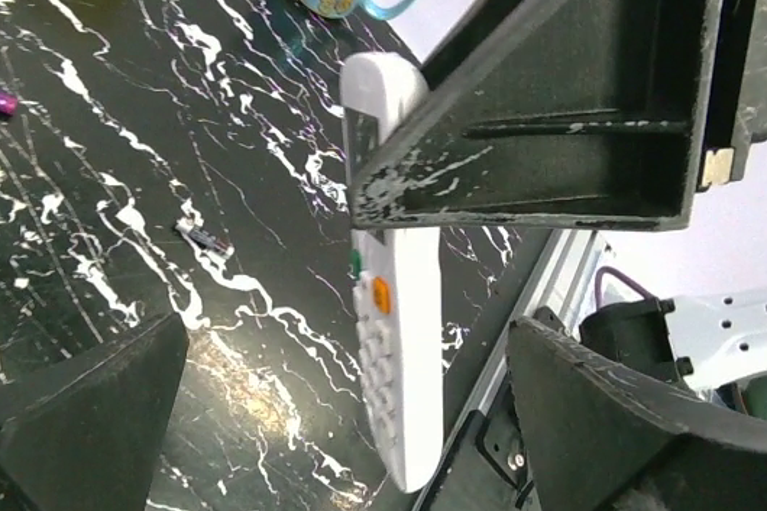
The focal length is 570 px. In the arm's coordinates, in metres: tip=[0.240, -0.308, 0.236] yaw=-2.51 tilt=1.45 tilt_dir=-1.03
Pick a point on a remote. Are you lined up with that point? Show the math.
Remote: at (394, 262)
Spot straight below the gripper: (111, 468)
Gap right in the picture ~ 0.011 m
Gap up in the picture ~ 0.020 m
Picture right, in the arm's axes = (cos(yaw), sin(yaw)) = (cos(-2.51), sin(-2.51)) = (-0.807, -0.590)
Picture up, in the arm's axes = (-sin(yaw), cos(yaw)) = (0.590, -0.807)
Move = gap right * picture right + gap up * picture up = 0.011 * (-0.807, -0.590) + 0.020 * (0.590, -0.807) = (0.003, -0.023) m
New position = tip + move = (0.240, -0.308) + (0.003, -0.023) = (0.243, -0.331) m
Distance to move = sqrt(0.003**2 + (-0.023)**2) = 0.023 m
Lined up (within 0.02 m)? 0.023 >= 0.02, so no
